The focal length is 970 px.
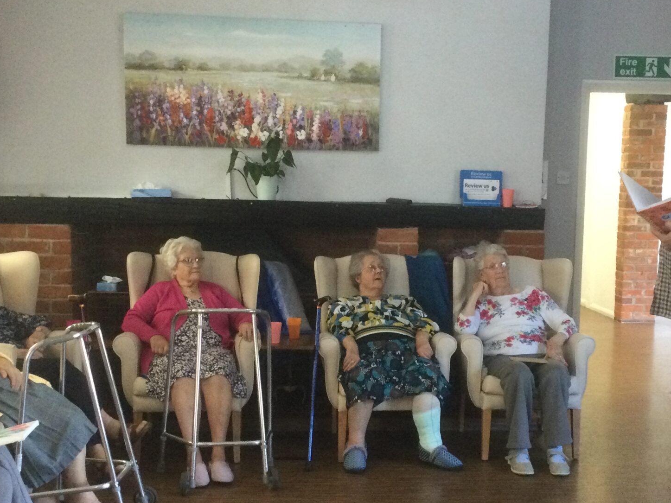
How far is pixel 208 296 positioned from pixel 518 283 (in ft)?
5.32

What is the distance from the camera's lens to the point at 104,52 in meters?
5.84

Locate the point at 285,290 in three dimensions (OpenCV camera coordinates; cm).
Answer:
(-27, 21, 529)

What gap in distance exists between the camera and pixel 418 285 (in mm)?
5195

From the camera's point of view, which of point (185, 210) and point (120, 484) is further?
point (185, 210)

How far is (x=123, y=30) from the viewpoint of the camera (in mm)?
5824

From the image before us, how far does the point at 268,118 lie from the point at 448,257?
136 centimetres

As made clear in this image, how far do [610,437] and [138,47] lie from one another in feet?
11.4

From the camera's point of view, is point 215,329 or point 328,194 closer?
point 215,329

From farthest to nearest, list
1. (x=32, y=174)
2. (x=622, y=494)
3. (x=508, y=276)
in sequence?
(x=32, y=174) > (x=508, y=276) > (x=622, y=494)

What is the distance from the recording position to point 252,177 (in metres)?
5.74

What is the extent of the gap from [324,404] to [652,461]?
176 cm

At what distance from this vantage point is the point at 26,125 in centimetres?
584

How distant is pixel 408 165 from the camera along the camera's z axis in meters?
5.99

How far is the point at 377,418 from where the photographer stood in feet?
17.0

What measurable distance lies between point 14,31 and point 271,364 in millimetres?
2557

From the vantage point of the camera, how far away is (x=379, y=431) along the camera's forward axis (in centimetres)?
511

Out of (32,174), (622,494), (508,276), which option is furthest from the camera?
(32,174)

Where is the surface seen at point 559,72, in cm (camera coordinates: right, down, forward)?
(149, -119, 645)

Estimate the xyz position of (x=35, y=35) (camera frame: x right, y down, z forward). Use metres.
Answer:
(-1.73, -1.24, 5.82)

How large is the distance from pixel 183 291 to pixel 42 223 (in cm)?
130

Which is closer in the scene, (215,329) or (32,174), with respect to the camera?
(215,329)

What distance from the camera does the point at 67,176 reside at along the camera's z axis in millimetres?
5876
